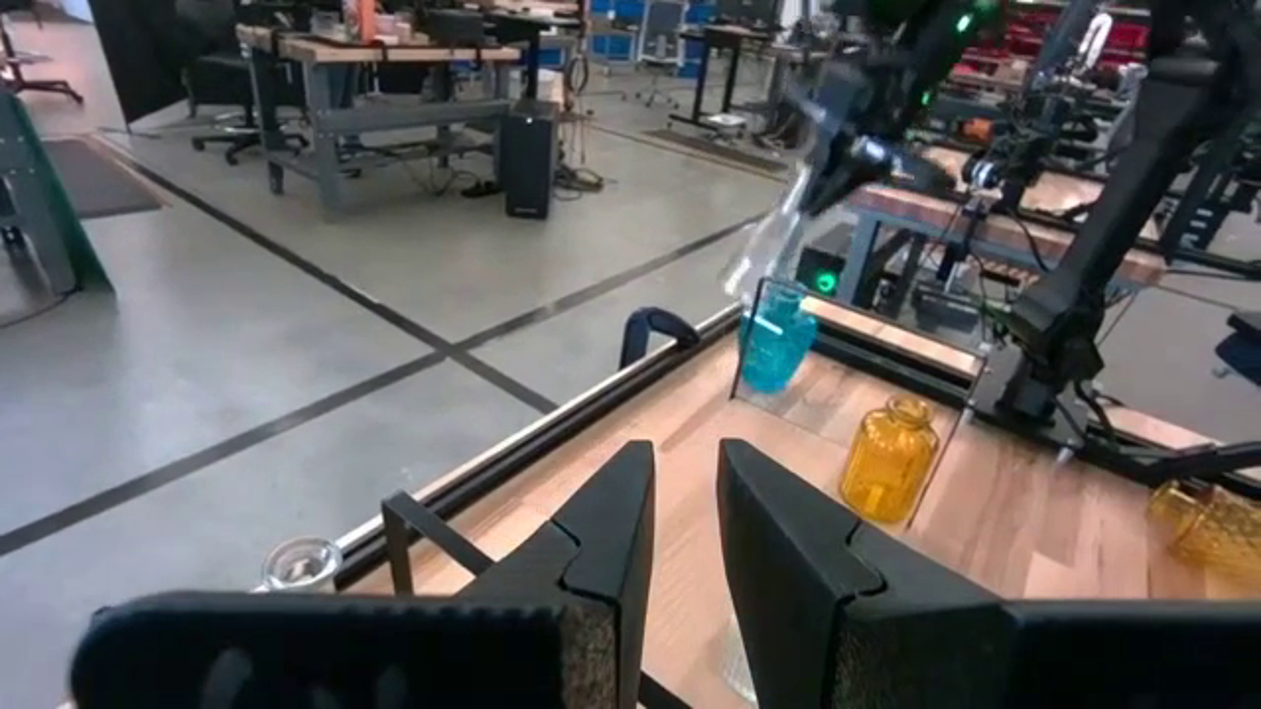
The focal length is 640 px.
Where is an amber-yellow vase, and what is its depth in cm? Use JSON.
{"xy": [895, 442], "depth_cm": 50.4}
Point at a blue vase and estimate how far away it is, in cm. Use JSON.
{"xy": [777, 333], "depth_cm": 71.2}
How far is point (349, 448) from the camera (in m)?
1.882
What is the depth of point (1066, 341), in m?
0.676
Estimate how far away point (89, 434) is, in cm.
179.9
